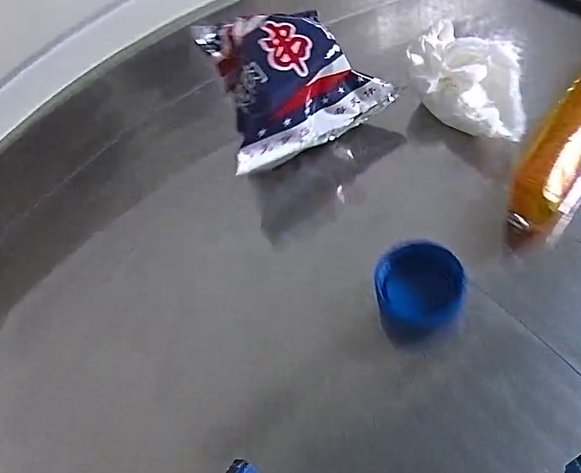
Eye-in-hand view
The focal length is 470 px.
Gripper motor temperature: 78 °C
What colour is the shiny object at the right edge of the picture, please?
Orange-amber

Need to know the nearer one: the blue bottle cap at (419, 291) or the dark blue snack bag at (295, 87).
the blue bottle cap

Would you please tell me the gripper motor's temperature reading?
78 °C

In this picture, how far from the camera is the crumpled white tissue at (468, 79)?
roughly 21.1 centimetres

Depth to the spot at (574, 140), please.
roughly 17.8 centimetres

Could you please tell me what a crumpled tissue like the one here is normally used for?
A tissue is normally used for wiping or cleaning things up.

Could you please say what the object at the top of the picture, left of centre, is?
It is a shiny printed packet, which looks like a snack bag.

